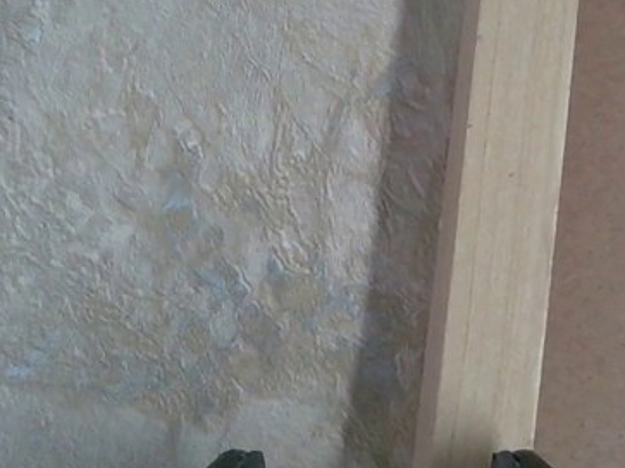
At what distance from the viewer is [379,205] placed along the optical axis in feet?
0.369

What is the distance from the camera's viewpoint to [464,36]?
110 mm

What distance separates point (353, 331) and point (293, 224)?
0.020 m

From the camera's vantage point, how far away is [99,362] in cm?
11.2

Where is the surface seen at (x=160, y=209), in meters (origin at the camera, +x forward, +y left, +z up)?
(0.113, 0.025, 0.004)

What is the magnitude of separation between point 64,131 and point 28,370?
3.9cm

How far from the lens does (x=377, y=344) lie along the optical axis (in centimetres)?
11.1

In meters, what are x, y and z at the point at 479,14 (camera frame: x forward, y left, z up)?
(0.099, -0.025, 0.033)

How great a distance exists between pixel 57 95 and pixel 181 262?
3.4cm

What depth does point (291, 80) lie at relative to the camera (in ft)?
0.376

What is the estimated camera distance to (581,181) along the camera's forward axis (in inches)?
4.12

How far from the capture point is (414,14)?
0.115 m

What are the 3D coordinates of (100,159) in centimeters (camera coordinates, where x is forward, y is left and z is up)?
(11.4, 3.5, 1.2)

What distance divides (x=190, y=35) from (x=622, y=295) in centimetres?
8.3

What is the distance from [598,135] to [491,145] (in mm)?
21

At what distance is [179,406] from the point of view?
4.36 inches

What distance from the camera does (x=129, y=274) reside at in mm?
113

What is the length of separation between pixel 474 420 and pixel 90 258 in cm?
6.6
